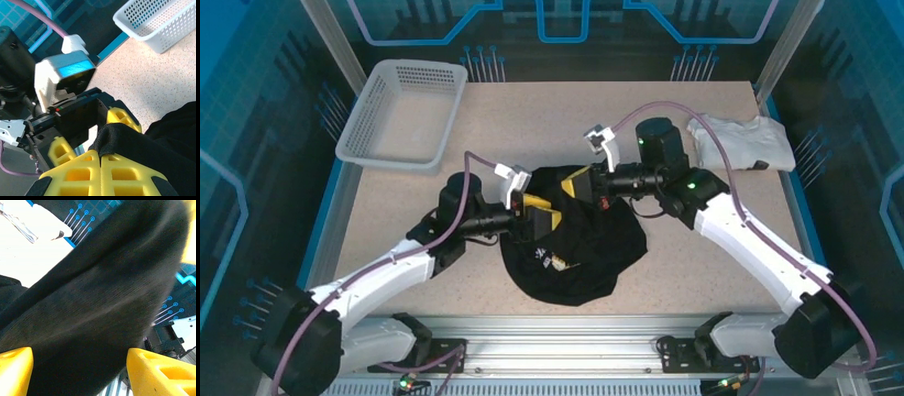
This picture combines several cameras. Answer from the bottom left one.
EE-frame vertical error the inside-out t-shirt @ x=102, y=310	up: 29 mm
lens-to-inside-out t-shirt @ x=102, y=310 distance	83 mm
required lateral move for the inside-out t-shirt @ x=102, y=310	right
